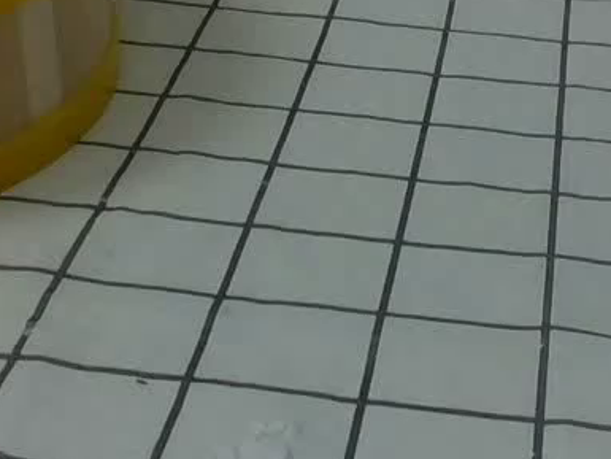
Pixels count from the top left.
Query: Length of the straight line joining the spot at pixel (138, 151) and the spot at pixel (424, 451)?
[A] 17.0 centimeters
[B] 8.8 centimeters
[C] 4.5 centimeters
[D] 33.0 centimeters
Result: A
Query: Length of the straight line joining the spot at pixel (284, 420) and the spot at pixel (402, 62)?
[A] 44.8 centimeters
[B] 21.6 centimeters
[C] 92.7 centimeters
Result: B
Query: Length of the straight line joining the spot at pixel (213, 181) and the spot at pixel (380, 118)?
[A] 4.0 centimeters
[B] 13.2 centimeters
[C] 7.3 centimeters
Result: C
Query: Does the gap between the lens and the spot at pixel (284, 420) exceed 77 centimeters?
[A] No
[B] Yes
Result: A
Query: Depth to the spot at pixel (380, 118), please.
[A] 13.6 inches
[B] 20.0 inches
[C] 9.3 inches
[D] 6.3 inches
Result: B
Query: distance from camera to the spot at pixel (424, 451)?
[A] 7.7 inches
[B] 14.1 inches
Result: B
